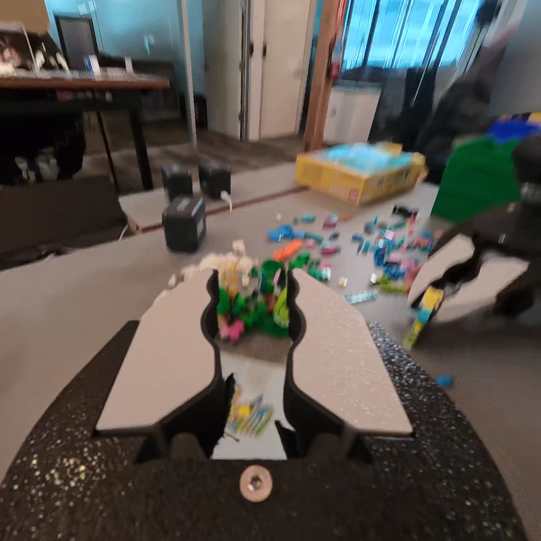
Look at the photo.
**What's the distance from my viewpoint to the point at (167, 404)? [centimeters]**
Roughly 6.2 centimeters.

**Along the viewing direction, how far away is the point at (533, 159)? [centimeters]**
Maybe 24.1 centimeters.

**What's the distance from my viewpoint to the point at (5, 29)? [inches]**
Around 42.0 inches.

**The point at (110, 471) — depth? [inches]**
It's about 1.9 inches away.

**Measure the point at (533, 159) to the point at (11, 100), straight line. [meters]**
They're about 1.711 meters apart.

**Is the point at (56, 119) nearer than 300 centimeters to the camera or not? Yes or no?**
Yes

